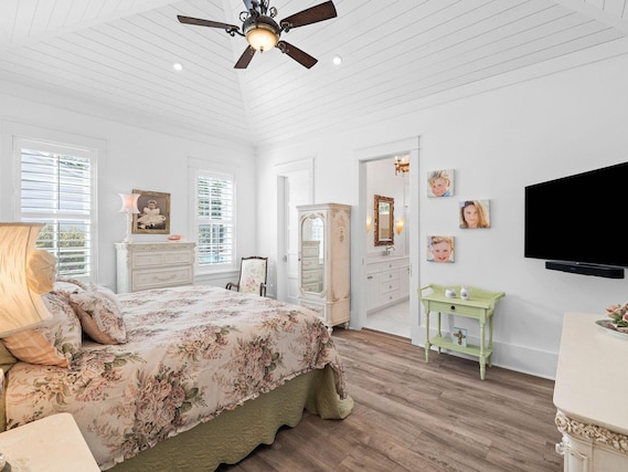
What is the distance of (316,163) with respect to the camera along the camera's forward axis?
4937 millimetres

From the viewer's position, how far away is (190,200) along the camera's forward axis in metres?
4.83

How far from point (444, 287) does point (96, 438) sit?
3.32 metres

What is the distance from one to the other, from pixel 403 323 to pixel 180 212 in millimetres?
3782

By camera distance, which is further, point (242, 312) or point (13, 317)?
point (242, 312)

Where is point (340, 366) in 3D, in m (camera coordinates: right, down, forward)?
(0.20, 0.99, 2.38)

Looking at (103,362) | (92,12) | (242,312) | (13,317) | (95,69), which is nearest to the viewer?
(13,317)

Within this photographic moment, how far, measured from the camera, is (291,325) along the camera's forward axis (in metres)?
2.22

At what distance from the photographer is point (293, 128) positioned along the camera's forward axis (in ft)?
16.4

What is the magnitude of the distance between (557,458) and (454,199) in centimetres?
242

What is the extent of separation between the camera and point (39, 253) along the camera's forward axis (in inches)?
31.5

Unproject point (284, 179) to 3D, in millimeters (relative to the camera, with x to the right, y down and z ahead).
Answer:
(-520, -987, 5474)

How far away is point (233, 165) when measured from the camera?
544cm

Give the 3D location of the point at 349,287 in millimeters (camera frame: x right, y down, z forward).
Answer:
(519, 759, 4569)

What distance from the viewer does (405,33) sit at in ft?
10.1

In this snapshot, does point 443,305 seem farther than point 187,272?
No

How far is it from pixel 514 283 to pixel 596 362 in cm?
206

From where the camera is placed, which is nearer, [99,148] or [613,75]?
[613,75]

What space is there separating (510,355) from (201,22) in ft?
13.1

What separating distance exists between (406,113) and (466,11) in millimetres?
1254

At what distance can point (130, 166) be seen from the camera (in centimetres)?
419

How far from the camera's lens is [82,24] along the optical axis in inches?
114

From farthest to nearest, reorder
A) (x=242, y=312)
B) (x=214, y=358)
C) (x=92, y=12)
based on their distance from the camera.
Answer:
(x=92, y=12), (x=242, y=312), (x=214, y=358)
